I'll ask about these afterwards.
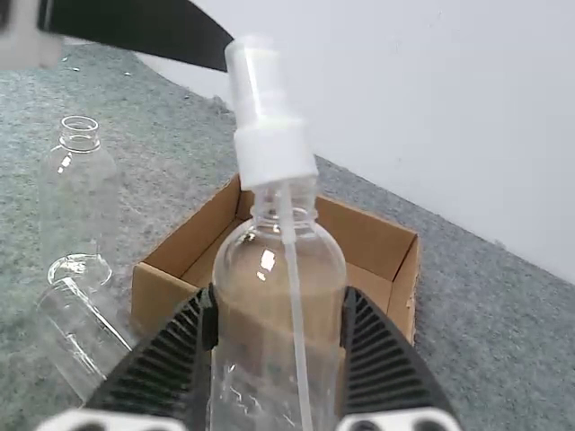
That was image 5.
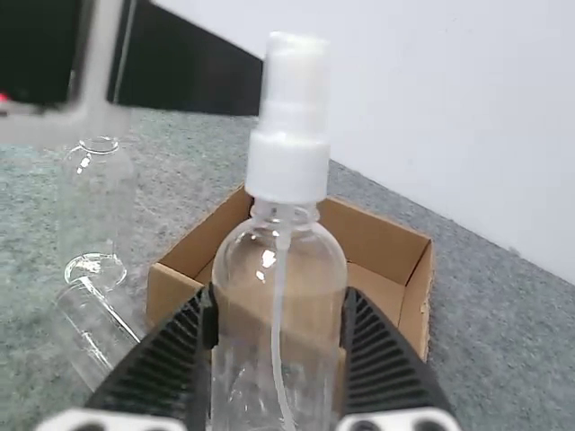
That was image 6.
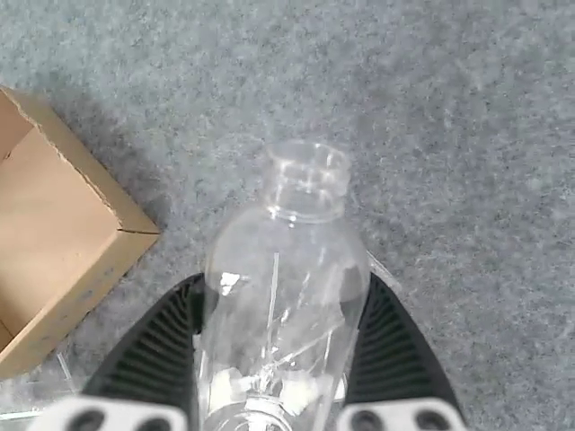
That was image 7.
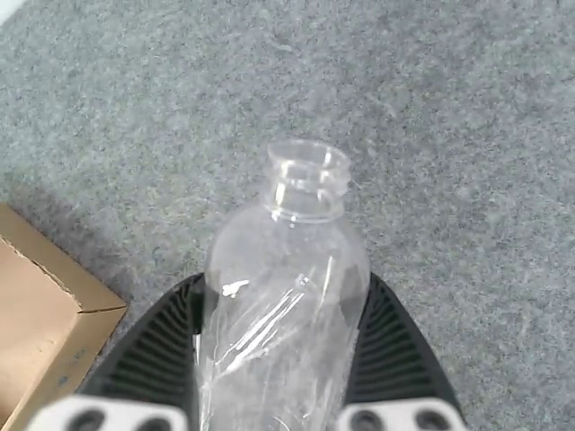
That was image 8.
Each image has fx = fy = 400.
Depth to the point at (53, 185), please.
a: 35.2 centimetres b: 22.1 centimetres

a

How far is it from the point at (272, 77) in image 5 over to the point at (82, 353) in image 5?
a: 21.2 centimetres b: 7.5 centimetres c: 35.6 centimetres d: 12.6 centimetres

a

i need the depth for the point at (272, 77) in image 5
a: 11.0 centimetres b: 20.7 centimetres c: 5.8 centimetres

a

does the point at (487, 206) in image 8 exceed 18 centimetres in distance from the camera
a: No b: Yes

b

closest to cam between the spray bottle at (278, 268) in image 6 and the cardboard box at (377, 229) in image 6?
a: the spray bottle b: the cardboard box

a

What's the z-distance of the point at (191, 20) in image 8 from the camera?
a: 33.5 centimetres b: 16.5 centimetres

a

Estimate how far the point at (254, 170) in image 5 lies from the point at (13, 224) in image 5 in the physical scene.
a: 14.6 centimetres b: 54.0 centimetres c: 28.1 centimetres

c

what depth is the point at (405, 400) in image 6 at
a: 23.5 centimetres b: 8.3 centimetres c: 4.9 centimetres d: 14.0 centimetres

b

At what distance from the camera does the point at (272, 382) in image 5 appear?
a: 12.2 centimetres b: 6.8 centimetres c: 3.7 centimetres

a

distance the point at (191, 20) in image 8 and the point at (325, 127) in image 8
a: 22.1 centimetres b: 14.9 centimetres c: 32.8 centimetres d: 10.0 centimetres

b

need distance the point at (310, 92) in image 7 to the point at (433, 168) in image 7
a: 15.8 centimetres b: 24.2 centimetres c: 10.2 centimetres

c

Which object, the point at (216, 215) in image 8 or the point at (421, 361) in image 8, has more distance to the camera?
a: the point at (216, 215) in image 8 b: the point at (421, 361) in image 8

a

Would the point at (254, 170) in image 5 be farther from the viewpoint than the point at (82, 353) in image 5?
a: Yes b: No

b

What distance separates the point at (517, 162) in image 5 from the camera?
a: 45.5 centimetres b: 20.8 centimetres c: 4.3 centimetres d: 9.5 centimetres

a

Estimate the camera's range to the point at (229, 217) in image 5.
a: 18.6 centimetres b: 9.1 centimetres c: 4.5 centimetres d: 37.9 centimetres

d

